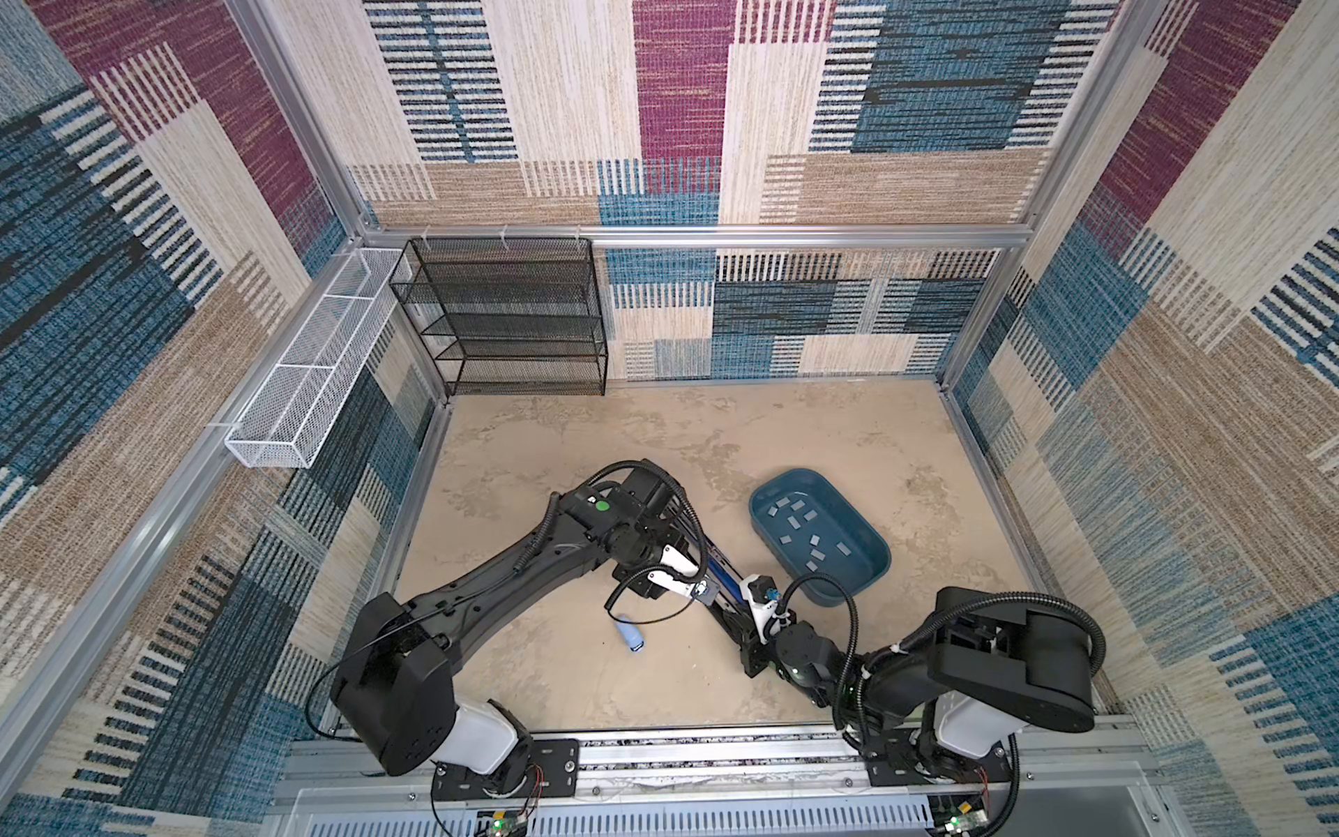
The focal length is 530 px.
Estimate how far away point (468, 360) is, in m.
1.18
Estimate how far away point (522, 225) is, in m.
0.96
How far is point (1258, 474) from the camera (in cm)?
60.1
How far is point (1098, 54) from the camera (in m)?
0.77
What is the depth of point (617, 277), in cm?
105.9
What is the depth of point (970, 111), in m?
0.83
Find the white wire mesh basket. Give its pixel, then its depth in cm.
(279, 425), 71.2 cm
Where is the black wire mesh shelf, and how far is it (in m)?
(498, 316), 1.123 m
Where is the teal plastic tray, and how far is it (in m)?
(813, 526), 0.993 m
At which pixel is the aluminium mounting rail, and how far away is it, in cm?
(683, 780), 74.1 cm
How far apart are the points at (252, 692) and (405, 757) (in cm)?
45.0
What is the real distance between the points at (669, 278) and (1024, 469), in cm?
78.7
